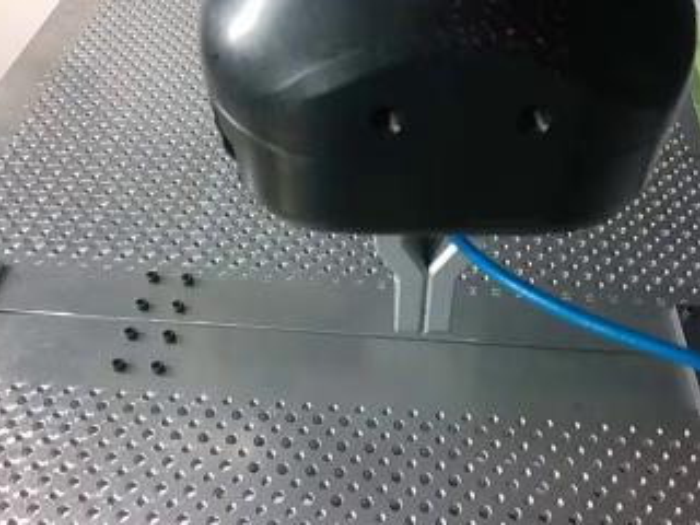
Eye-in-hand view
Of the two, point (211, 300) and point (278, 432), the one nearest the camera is point (278, 432).
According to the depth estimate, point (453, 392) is 503mm from the camera.
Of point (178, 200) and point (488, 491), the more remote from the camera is point (178, 200).
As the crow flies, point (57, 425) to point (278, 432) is 159mm.
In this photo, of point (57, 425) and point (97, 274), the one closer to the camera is point (57, 425).
